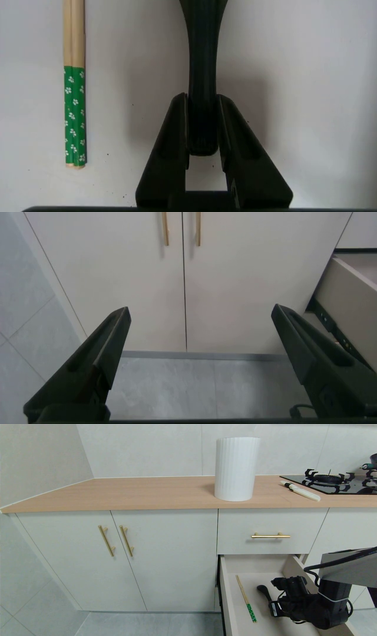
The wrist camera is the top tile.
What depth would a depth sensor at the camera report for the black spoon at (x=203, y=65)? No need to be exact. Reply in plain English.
I'd estimate 12 cm.
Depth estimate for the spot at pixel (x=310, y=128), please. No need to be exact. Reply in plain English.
The depth is 14 cm.
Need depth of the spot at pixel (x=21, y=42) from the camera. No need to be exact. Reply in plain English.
14 cm or so.
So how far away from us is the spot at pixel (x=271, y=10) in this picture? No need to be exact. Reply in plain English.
14 cm.
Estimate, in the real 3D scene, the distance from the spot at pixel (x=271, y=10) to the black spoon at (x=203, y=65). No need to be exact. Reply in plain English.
It's about 7 cm.
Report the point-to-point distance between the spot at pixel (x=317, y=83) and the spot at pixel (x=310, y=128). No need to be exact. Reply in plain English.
About 3 cm apart.
